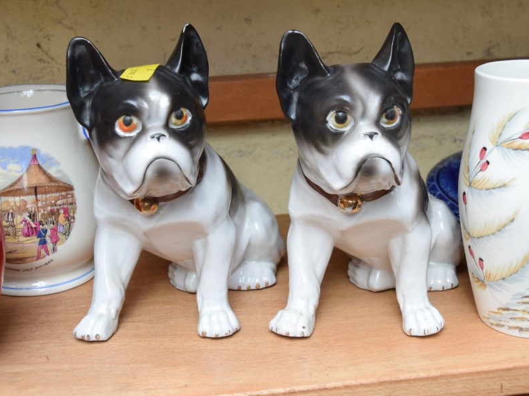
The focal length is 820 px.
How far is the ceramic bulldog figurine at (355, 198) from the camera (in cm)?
71.6
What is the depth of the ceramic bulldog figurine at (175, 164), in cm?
72.9
